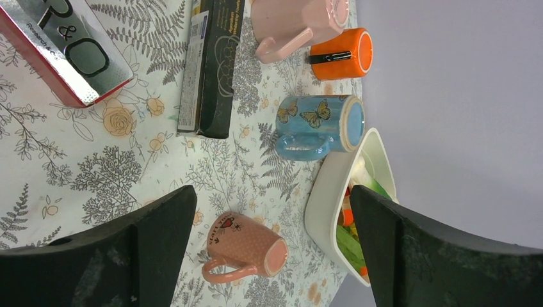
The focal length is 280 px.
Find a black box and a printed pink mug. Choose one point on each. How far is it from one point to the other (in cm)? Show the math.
Black box: at (218, 15), depth ≈ 27.3 cm
Printed pink mug: at (294, 23), depth ≈ 33.9 cm
Difference across the image ≈ 8.4 cm
Depth difference = 33.9 - 27.3 = 6.6 cm
Total distance = √(difference across the image² + depth difference²) = √(8.4² + 6.6²) = 10.7 cm
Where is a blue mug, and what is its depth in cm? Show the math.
Position in the image: (319, 121)
Edges: (276, 128), (364, 128)
Span in the image = 364 - 276 = 88 px
Real span ≈ 13.4 cm
Depth = focal length · real span / span in the image = 280 · 13.4 / 88 = 42.6 cm
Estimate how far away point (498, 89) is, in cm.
54.6
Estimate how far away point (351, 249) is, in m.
0.58
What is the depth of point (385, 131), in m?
0.72
